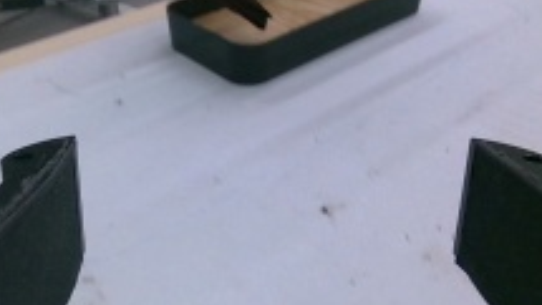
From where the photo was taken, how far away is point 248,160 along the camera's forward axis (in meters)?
0.30

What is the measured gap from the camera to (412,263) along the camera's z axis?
0.799 feet

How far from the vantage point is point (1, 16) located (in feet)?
6.46

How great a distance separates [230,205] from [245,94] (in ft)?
0.34

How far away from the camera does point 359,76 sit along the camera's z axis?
37.3 centimetres

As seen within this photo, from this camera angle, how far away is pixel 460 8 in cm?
46.6

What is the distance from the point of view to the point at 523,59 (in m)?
0.40

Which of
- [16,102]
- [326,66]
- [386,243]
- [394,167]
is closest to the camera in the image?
[386,243]

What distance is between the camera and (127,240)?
0.812 ft

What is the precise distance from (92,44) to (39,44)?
42mm

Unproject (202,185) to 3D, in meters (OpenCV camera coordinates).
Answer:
(-0.036, 0.017, 0.280)

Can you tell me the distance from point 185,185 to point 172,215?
2.2 cm

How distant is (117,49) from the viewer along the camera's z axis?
398mm

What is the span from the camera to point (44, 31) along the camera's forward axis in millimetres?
1868

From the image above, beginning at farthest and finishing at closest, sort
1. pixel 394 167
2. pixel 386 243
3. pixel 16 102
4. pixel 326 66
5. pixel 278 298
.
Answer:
pixel 326 66, pixel 16 102, pixel 394 167, pixel 386 243, pixel 278 298

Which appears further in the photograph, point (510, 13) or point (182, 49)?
point (510, 13)

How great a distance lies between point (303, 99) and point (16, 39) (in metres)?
1.78

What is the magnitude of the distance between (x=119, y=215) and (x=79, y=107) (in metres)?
0.11

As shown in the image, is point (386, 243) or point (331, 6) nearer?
point (386, 243)

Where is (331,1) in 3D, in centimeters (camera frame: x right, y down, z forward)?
(4.8, -12.3, 45.0)

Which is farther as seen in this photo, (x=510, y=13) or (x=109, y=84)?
(x=510, y=13)

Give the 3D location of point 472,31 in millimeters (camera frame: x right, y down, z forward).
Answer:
(152, -92, 431)

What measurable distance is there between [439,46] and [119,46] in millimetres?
235
